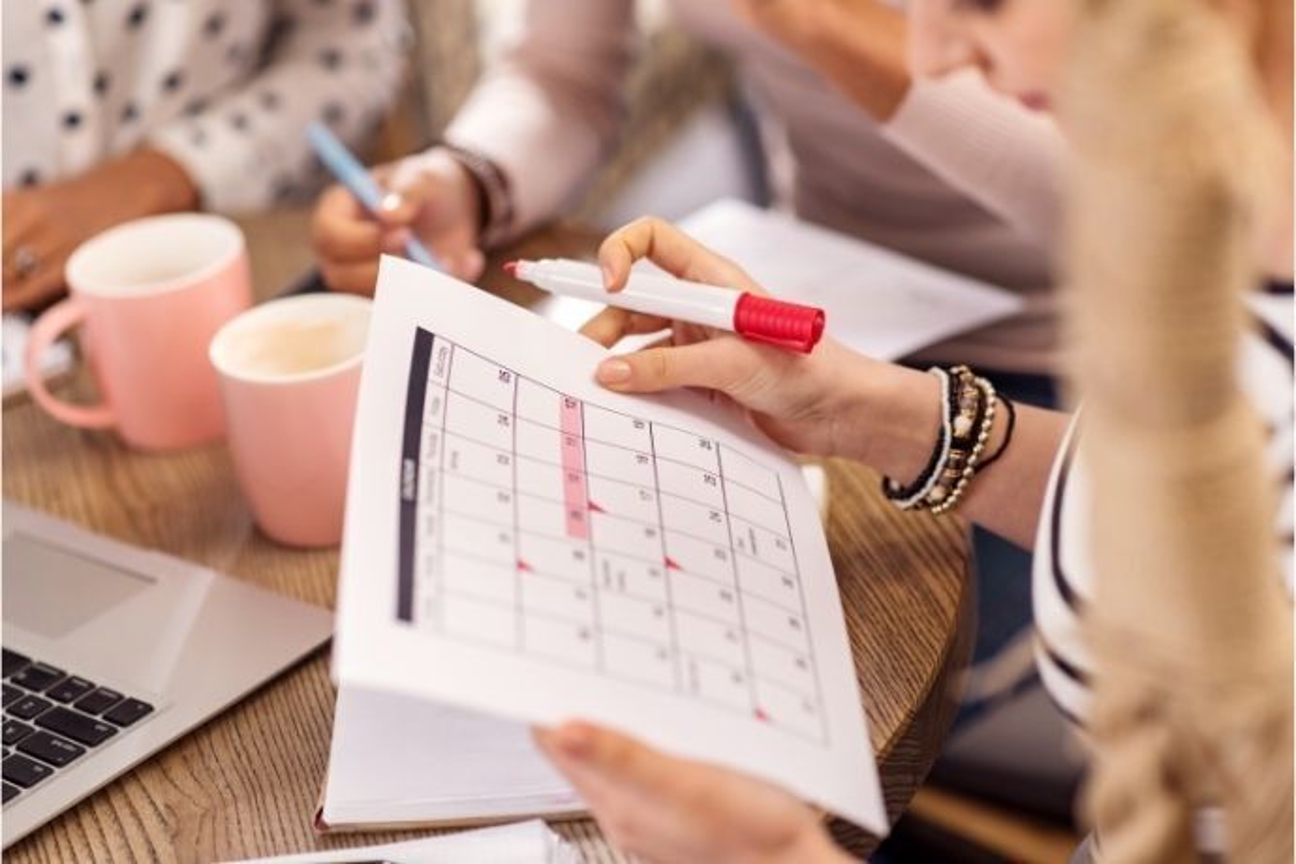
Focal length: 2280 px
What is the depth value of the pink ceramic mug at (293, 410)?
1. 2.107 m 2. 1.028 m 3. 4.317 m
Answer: 2.
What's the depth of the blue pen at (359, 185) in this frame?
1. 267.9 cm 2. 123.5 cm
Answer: 2.
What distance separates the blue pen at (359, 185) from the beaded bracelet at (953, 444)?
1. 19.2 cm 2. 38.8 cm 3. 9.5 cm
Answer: 2.
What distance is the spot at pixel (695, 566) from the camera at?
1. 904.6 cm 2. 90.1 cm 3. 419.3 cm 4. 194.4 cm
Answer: 2.
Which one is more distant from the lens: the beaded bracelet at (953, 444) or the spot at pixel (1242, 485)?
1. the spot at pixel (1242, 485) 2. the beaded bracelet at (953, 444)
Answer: 2.
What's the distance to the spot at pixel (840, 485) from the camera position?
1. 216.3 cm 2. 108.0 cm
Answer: 2.
